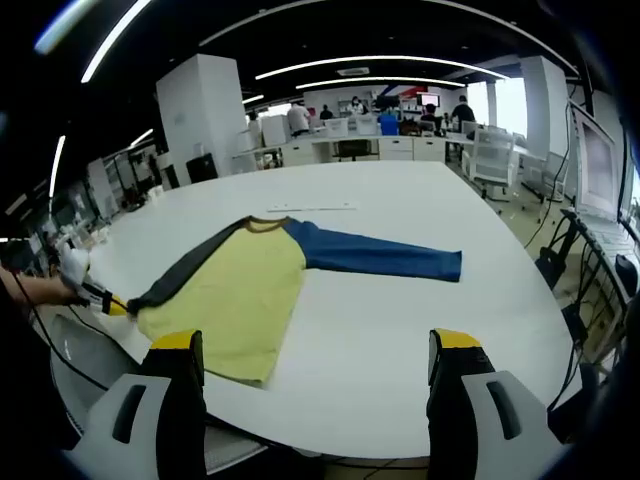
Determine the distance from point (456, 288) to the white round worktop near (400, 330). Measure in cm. 13.1 cm.
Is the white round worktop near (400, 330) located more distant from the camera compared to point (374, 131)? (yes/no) No.
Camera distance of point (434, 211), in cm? 51.9 cm.
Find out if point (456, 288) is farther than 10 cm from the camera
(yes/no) Yes.
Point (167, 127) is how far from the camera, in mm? 2425 mm.
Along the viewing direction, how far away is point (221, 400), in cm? 19.6 cm.
